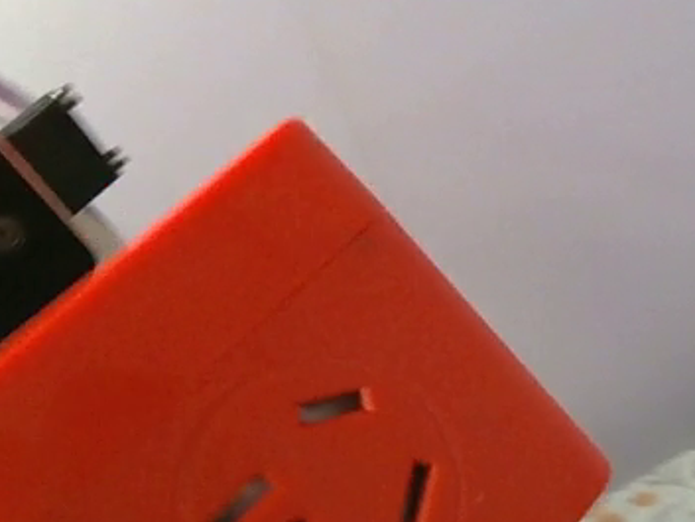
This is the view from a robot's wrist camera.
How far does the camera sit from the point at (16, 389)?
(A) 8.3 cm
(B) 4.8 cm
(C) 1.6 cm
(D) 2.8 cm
A
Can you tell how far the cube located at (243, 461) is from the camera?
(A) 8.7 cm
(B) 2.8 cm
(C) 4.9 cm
A
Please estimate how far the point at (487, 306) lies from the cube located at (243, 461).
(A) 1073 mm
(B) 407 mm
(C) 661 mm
C
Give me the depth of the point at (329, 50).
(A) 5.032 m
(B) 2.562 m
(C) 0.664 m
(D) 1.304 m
C
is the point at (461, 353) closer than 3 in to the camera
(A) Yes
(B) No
B
